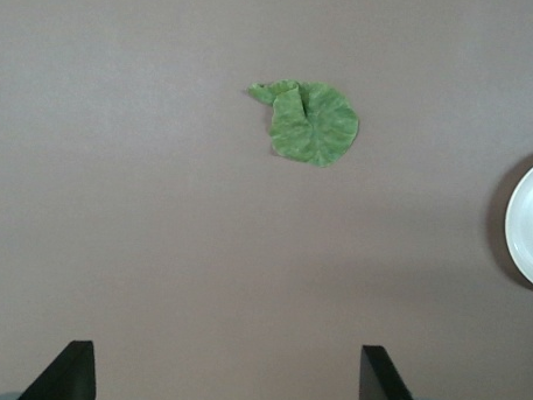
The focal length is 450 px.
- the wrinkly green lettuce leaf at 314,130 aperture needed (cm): 11
